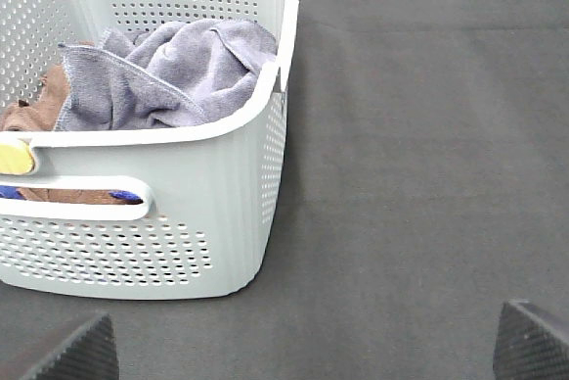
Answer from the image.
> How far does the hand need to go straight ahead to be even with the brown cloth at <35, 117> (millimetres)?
Around 353 millimetres
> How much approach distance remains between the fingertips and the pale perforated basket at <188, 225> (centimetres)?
Around 19.4 centimetres
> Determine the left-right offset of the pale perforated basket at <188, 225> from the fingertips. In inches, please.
Left: 2.9 inches
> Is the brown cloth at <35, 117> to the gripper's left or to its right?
Left
